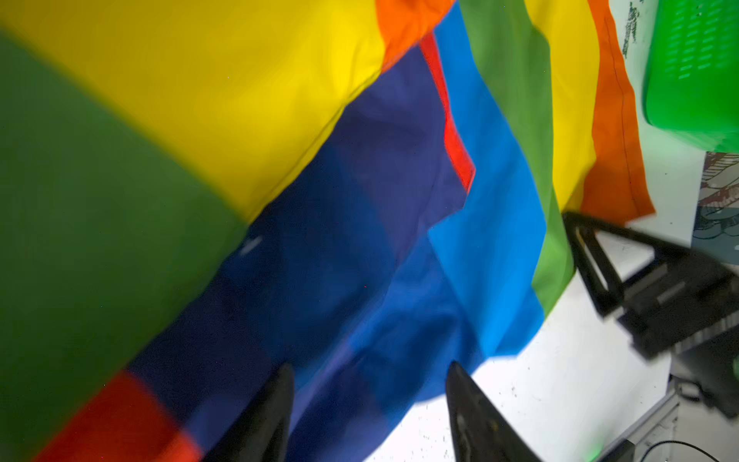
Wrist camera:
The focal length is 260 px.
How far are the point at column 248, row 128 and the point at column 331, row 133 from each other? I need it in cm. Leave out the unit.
3.3
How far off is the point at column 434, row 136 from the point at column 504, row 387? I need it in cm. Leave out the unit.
23.0
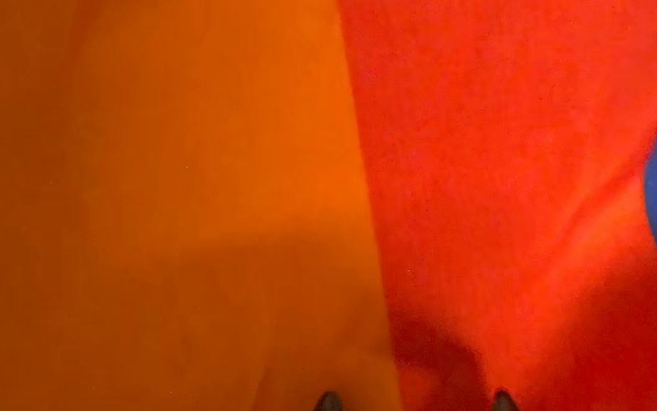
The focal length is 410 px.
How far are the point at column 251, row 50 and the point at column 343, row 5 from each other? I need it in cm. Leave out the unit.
2.3
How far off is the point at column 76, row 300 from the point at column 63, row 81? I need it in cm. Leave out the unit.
4.1
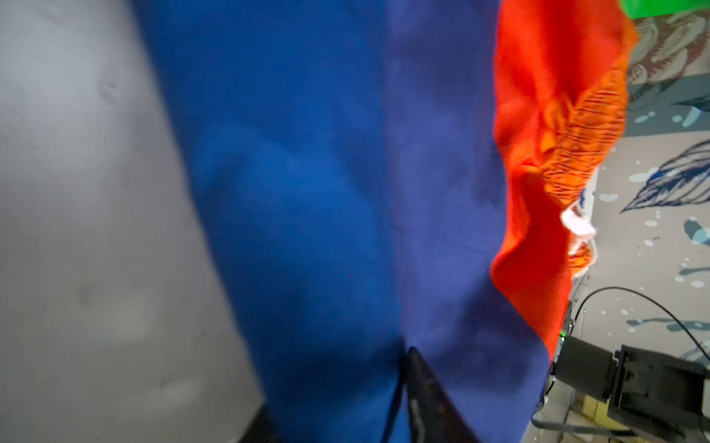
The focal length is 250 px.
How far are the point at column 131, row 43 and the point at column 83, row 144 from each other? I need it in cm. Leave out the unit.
2.2
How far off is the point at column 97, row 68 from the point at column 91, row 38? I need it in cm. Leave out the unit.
0.5
